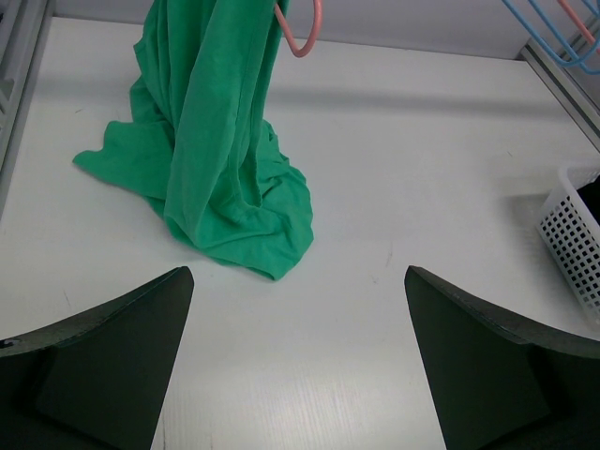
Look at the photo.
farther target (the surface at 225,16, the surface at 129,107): surface at 129,107
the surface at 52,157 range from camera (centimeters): 45.9
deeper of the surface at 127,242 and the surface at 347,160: surface at 347,160
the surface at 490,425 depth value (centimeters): 8.3
